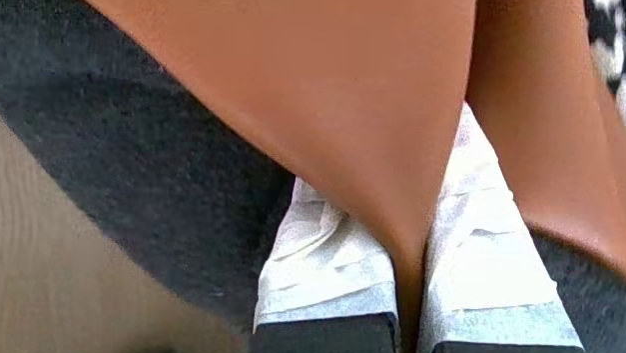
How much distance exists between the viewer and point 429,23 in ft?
0.377

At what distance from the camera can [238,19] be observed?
0.390 feet

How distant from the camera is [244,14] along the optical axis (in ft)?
0.390

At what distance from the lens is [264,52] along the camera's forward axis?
0.383ft

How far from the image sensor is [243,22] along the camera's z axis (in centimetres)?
11.9

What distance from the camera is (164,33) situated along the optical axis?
11.8 cm
